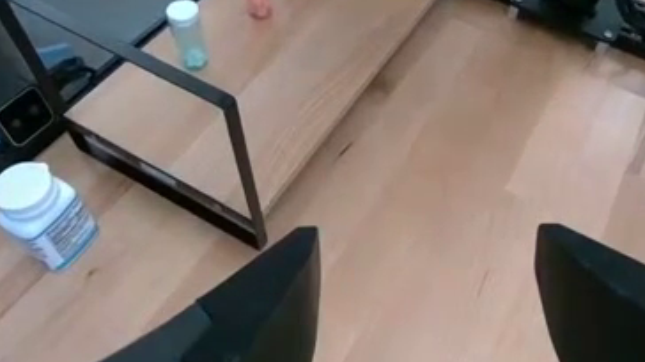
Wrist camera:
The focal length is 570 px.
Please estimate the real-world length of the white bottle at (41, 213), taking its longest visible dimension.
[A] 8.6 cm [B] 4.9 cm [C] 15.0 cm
A
